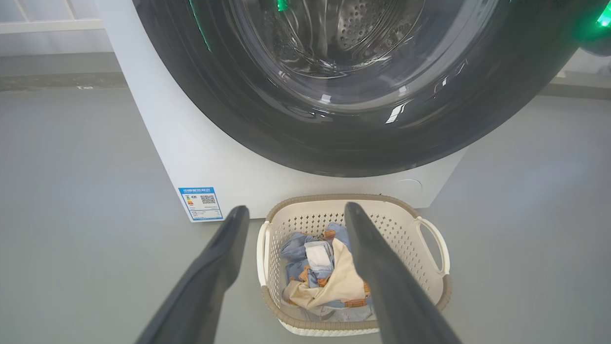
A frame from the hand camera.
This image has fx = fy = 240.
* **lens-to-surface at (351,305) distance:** 39.1 centimetres.
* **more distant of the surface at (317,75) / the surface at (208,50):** The surface at (317,75).
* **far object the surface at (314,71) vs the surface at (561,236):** The surface at (561,236).
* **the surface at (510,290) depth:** 48.9 centimetres.
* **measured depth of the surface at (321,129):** 36.7 centimetres.
